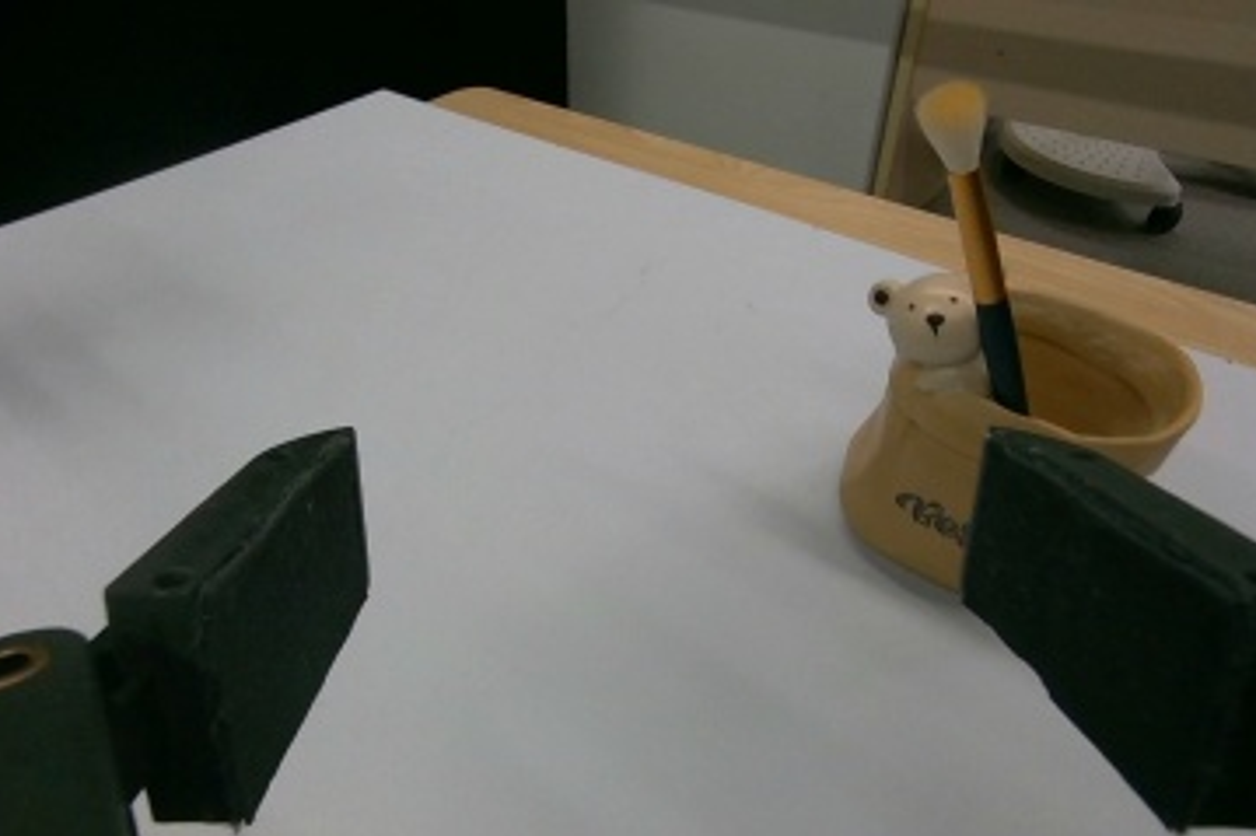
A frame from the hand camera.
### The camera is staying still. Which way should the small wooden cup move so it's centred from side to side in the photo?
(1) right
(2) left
(2)

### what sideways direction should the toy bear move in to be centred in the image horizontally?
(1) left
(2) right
(1)

